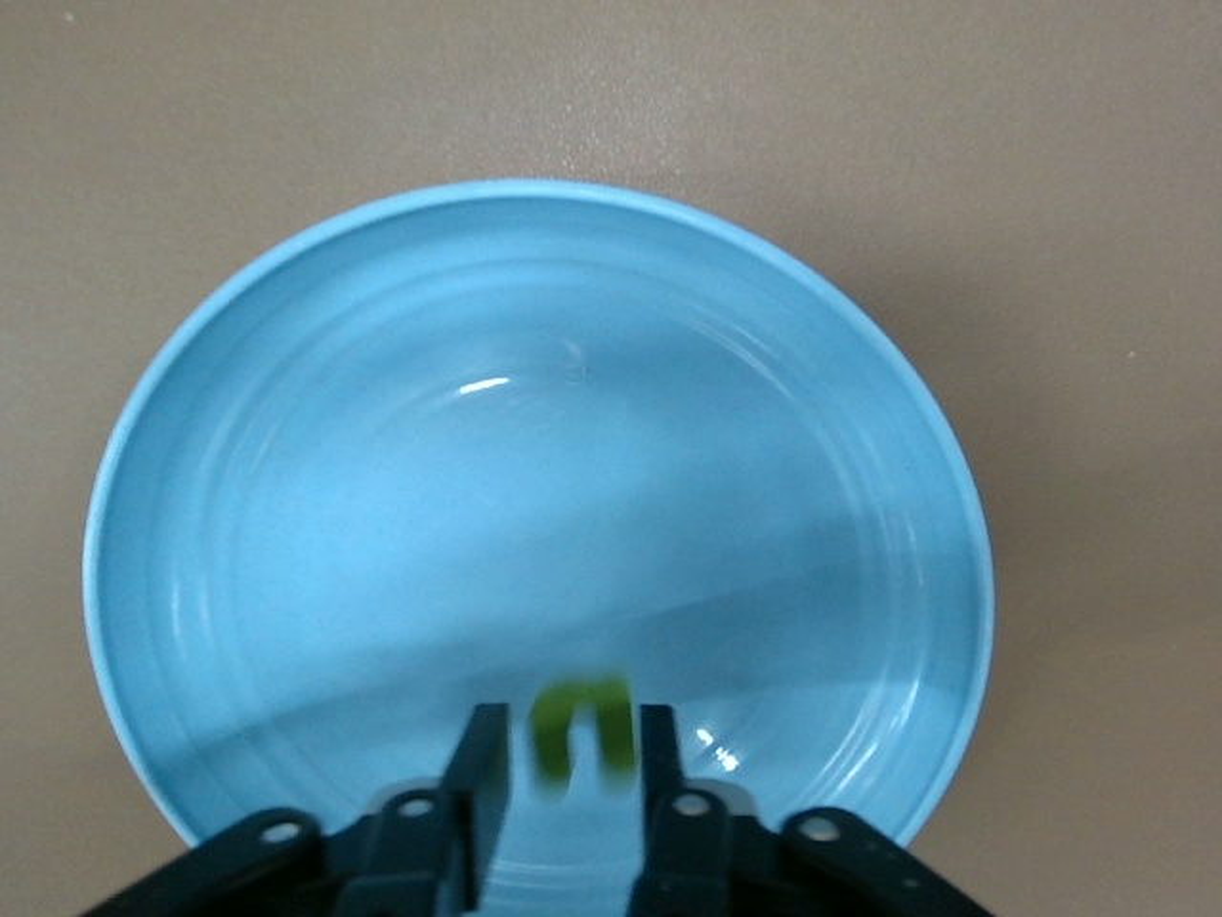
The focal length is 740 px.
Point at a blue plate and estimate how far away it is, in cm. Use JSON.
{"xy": [493, 440], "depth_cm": 16.9}
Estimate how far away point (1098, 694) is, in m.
0.193
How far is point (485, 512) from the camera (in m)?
0.174
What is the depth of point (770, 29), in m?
0.152
